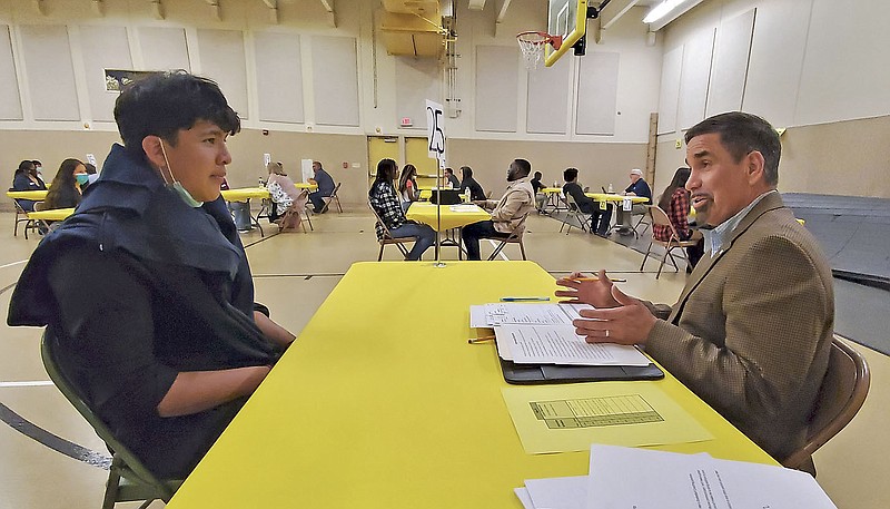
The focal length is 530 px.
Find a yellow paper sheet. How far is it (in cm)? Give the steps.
Pixel: (597, 417)
Endpoints: (511, 412), (706, 430)
Size in pixels = √((706 − 511)² + (430 − 412)²) = 196 px
Actual size ≈ 29.5 cm
Depth = focal length × actual size / size in pixels = 530 × 29.5 / 196 = 79.8 cm
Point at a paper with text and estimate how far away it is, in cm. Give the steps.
Pixel: (561, 348)
Endpoints: (495, 338), (648, 359)
Size in pixels = √((648 − 495)² + (359 − 338)²) = 154 px
Actual size ≈ 29.1 cm
Depth = focal length × actual size / size in pixels = 530 × 29.1 / 154 = 100.1 cm
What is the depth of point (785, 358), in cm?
91.2
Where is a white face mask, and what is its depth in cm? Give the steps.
Pixel: (177, 183)
Endpoints: (158, 138), (193, 207)
Size in pixels = √((193 − 158)² + (207 − 138)²) = 77 px
Actual size ≈ 15.2 cm
Depth = focal length × actual size / size in pixels = 530 × 15.2 / 77 = 104.6 cm
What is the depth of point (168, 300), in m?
0.974
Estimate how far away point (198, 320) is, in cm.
103.0
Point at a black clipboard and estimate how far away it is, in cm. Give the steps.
Pixel: (575, 372)
Endpoints: (504, 372), (662, 372)
Size in pixels = 662 − 504 = 158 px
Actual size ≈ 27.3 cm
Depth = focal length × actual size / size in pixels = 530 × 27.3 / 158 = 91.6 cm
